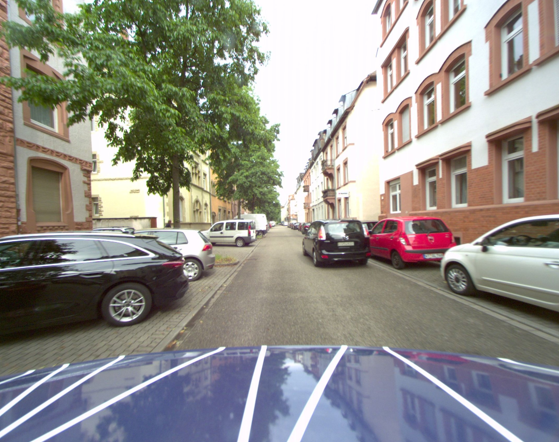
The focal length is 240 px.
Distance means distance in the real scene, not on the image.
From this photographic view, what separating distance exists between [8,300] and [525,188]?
10975mm

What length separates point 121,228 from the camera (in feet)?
47.5

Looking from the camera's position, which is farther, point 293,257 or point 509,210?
point 293,257

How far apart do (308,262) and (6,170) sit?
10291 mm

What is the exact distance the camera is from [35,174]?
783cm

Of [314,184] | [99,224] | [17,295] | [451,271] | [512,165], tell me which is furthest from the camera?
[314,184]

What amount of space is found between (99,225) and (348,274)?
1600 centimetres

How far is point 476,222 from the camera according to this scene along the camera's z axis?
8.33 m

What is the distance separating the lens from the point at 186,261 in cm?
607

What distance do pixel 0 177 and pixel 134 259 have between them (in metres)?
6.67

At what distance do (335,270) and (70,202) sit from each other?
410 inches

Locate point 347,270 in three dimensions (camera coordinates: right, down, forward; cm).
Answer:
(221, 165, 797)

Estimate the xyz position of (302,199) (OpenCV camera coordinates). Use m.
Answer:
(5.92, -5.68, 62.69)

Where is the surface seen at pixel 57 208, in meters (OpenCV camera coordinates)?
(-8.54, -0.48, 8.59)

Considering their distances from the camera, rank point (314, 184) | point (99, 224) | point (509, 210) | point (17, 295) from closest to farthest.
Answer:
point (17, 295) < point (509, 210) < point (99, 224) < point (314, 184)

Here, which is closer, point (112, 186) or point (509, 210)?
point (509, 210)

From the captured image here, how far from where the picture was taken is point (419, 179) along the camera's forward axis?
38.3 feet

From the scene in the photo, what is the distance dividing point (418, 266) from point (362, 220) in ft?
52.5

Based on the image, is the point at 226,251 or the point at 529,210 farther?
the point at 226,251

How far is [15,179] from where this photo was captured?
274 inches

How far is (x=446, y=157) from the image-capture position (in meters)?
9.58

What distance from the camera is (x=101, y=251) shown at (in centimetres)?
344

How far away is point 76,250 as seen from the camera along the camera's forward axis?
3265 mm
